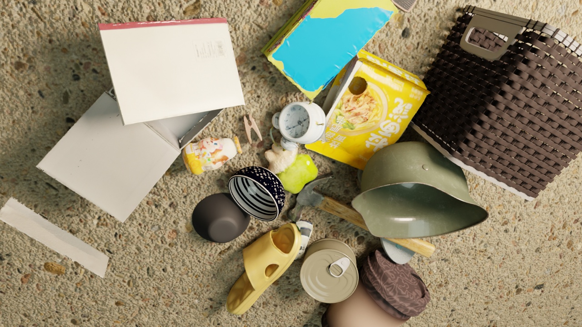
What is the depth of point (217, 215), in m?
0.85
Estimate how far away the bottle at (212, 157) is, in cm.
79.7
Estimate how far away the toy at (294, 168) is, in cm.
85.4
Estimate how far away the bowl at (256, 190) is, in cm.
83.7
